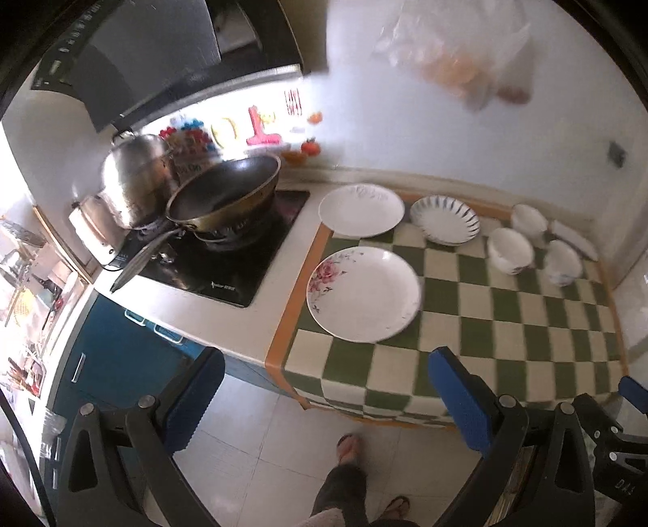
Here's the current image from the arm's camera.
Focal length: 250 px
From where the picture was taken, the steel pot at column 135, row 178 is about 511 millimeters away.
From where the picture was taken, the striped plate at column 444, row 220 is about 566 millimeters away.
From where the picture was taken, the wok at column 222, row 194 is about 627 millimeters away.
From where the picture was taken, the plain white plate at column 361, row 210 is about 620 millimeters away.
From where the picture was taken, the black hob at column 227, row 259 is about 565 millimeters away.
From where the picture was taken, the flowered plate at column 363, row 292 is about 468 millimeters away.
